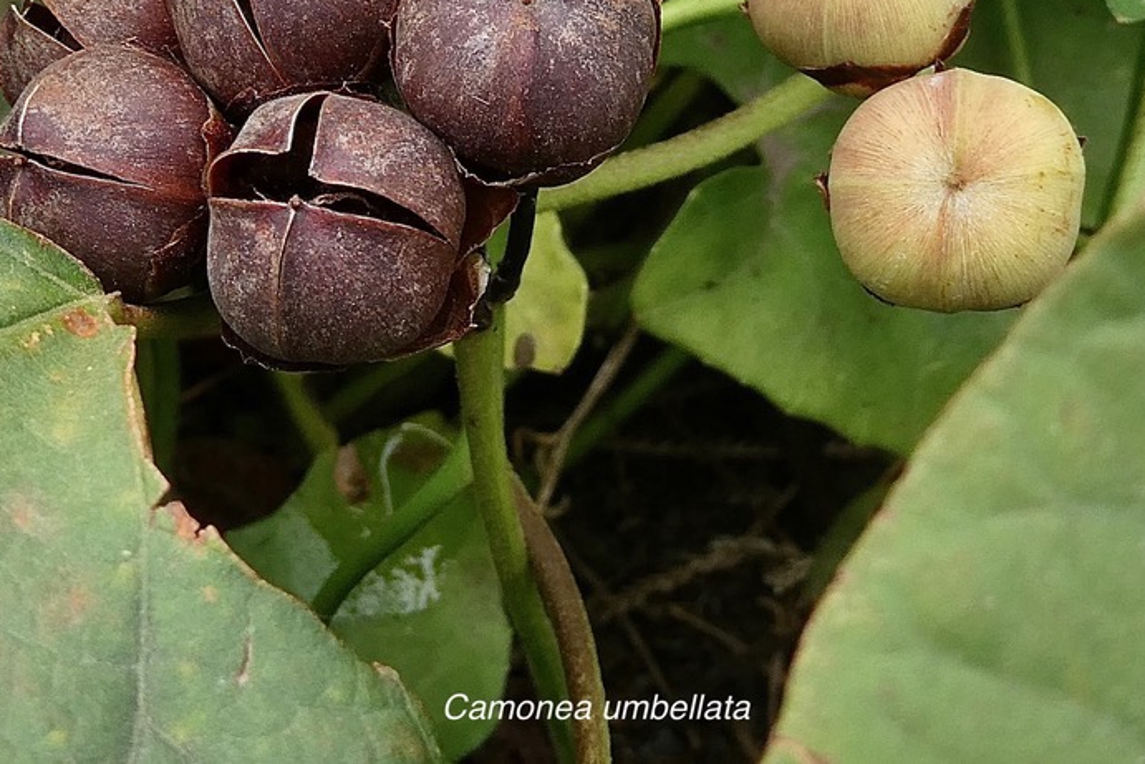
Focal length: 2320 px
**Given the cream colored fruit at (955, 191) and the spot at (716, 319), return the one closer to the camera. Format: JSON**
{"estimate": "cream colored fruit at (955, 191)"}

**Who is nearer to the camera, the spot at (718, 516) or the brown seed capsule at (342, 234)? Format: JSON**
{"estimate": "brown seed capsule at (342, 234)"}

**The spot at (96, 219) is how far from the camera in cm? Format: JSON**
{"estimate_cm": 10.0}

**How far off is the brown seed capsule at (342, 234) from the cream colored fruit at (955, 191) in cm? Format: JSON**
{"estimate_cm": 2.9}

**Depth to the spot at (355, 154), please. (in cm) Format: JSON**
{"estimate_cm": 9.4}

